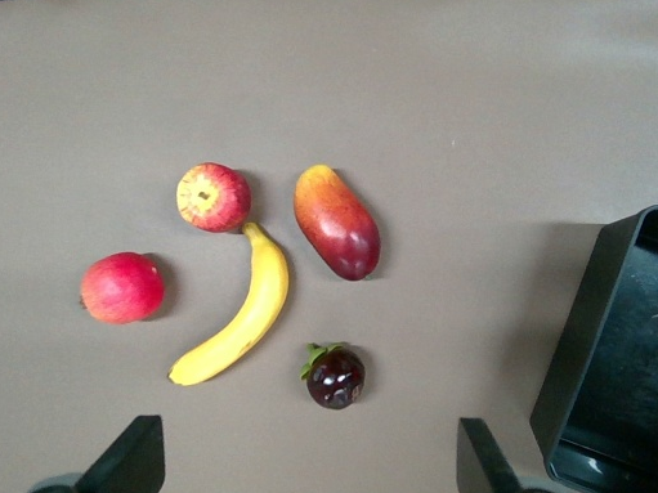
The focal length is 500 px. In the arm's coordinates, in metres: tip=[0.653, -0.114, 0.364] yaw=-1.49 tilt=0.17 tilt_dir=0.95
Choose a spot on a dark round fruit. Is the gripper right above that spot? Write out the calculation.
Dark round fruit: at (335, 377)
Spot straight below the gripper: (377, 320)
Gap right in the image ~ -0.038 m
Gap up in the image ~ -0.050 m
Image right, in the arm's axes = (cos(yaw), sin(yaw)) = (cos(-1.49), sin(-1.49)) = (0.081, -0.997)
Image up, in the arm's axes = (-sin(yaw), cos(yaw)) = (0.997, 0.081)
Move = gap right * image right + gap up * image up = -0.038 * (0.081, -0.997) + (-0.050) * (0.997, 0.081) = (-0.053, 0.034) m
New position = tip + move = (0.653, -0.114) + (-0.053, 0.034) = (0.600, -0.080) m
Distance to move = sqrt((-0.053)**2 + 0.034**2) = 0.063 m
Lined up (within 0.02 m)? 0.063 >= 0.02, so no
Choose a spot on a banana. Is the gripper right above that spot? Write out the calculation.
Banana: at (206, 359)
Spot straight below the gripper: (377, 320)
Gap right in the image ~ -0.174 m
Gap up in the image ~ -0.036 m
Image right, in the arm's axes = (cos(yaw), sin(yaw)) = (cos(-1.49), sin(-1.49)) = (0.081, -0.997)
Image up, in the arm's axes = (-sin(yaw), cos(yaw)) = (0.997, 0.081)
Move = gap right * image right + gap up * image up = -0.174 * (0.081, -0.997) + (-0.036) * (0.997, 0.081) = (-0.050, 0.171) m
New position = tip + move = (0.653, -0.114) + (-0.050, 0.171) = (0.603, 0.057) m
Distance to move = sqrt((-0.050)**2 + 0.171**2) = 0.178 m
Lined up (within 0.02 m)? 0.178 >= 0.02, so no
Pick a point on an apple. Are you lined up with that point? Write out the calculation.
Apple: at (213, 192)
Spot straight below the gripper: (377, 320)
Gap right in the image ~ -0.152 m
Gap up in the image ~ 0.132 m
Image right, in the arm's axes = (cos(yaw), sin(yaw)) = (cos(-1.49), sin(-1.49)) = (0.081, -0.997)
Image up, in the arm's axes = (-sin(yaw), cos(yaw)) = (0.997, 0.081)
Move = gap right * image right + gap up * image up = -0.152 * (0.081, -0.997) + 0.132 * (0.997, 0.081) = (0.119, 0.162) m
New position = tip + move = (0.653, -0.114) + (0.119, 0.162) = (0.772, 0.048) m
Distance to move = sqrt(0.119**2 + 0.162**2) = 0.201 m
Lined up (within 0.02 m)? 0.201 >= 0.02, so no
